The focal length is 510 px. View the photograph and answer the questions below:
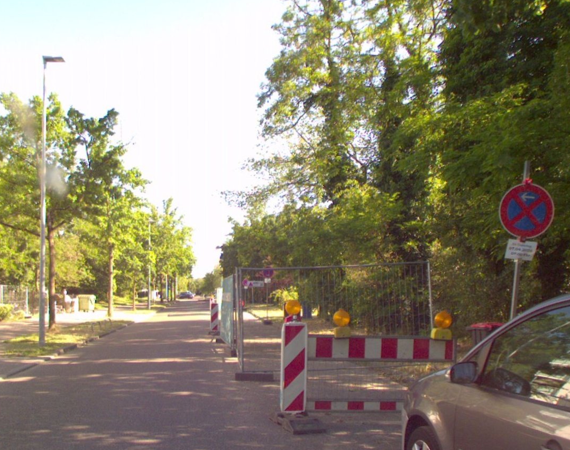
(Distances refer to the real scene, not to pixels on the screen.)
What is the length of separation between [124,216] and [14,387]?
79.5 ft

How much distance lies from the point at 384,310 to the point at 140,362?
261 inches

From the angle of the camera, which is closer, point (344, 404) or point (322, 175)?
point (344, 404)

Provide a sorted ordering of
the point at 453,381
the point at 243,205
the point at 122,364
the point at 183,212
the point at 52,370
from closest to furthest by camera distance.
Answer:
the point at 453,381 → the point at 52,370 → the point at 122,364 → the point at 243,205 → the point at 183,212

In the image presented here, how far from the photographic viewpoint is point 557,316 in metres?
2.71

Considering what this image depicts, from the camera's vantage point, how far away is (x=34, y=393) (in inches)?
294

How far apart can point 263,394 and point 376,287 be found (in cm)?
897

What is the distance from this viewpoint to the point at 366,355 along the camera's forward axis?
6383 mm

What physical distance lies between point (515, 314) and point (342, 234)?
12.1m

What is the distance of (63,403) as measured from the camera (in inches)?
265

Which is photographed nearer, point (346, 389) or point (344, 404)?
point (344, 404)

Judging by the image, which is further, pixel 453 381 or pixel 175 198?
pixel 175 198

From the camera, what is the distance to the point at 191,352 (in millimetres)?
12986

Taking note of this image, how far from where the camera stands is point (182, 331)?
20.2 m

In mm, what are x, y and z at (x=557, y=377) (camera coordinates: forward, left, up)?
(2532, -1215, -699)

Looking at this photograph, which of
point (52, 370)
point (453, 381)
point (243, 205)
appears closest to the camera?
point (453, 381)

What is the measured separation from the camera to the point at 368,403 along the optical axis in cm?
634

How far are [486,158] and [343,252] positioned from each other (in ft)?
41.5

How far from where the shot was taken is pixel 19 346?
13745 mm

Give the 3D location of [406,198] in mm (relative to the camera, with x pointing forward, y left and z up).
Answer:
(15380, -3220, 682)

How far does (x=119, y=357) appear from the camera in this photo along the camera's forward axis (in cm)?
1207

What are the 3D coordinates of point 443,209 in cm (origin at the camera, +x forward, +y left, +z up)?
(1136, -311, 25)

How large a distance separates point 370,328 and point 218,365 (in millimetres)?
6961
